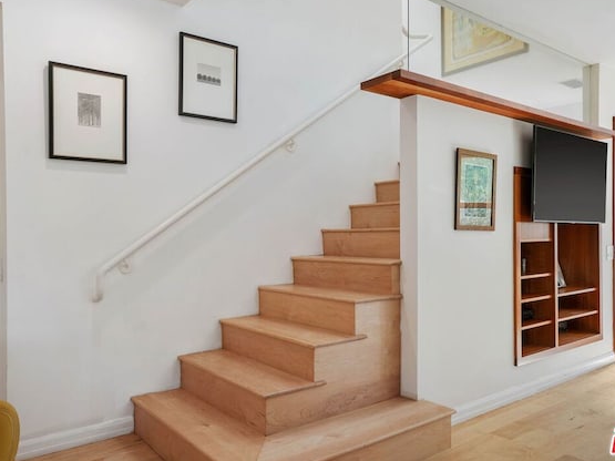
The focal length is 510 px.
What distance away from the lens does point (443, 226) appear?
2950 millimetres

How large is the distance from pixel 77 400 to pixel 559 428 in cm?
268

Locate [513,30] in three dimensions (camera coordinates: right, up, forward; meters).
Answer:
(1.49, 1.45, 3.64)

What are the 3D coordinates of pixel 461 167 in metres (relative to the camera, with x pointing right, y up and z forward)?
(0.92, 0.38, 3.03)

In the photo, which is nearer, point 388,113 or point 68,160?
point 68,160

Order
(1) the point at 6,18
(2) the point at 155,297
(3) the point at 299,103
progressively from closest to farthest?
1. (1) the point at 6,18
2. (2) the point at 155,297
3. (3) the point at 299,103

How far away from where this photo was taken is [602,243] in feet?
13.9

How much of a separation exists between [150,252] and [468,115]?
2.08 meters

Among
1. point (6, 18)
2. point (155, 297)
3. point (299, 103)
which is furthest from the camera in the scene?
point (299, 103)

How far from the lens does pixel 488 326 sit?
10.5 ft

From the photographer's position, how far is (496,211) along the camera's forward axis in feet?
10.8

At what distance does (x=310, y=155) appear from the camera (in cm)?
373

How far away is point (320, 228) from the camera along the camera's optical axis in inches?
150

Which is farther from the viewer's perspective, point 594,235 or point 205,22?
point 594,235

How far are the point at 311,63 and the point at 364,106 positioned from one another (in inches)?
24.1

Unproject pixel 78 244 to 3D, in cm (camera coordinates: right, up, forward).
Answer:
(-122, -7, 269)

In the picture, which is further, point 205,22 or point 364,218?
point 364,218

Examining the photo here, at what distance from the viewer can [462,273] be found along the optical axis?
3.06 meters

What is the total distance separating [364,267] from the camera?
302 cm

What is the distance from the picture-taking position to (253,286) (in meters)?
3.39

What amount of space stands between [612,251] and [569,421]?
2.00 meters

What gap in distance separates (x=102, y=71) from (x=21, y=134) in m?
0.54

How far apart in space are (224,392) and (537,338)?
251 cm
